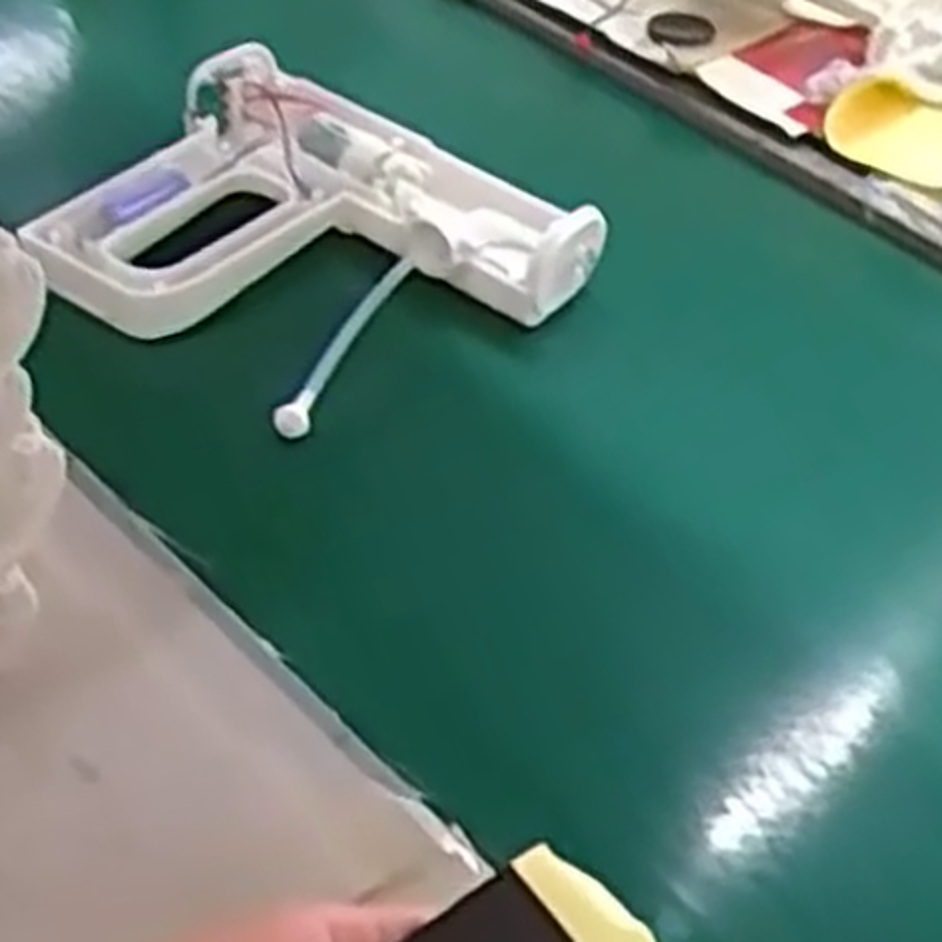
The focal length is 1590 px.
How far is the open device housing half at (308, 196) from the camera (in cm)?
72.6
